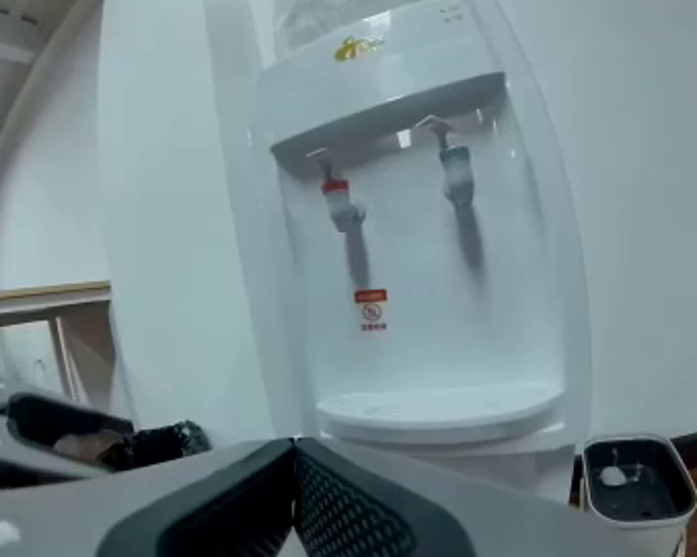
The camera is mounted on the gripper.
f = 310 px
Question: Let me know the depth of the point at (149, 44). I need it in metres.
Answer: 0.638 metres

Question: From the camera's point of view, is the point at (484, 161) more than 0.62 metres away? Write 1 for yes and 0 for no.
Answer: 0

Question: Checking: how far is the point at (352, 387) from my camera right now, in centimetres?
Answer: 32.0 centimetres

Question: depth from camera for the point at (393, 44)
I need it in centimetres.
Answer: 25.8 centimetres

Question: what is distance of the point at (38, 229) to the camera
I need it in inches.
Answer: 58.2 inches

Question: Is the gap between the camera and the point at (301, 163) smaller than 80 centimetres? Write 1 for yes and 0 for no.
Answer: 1

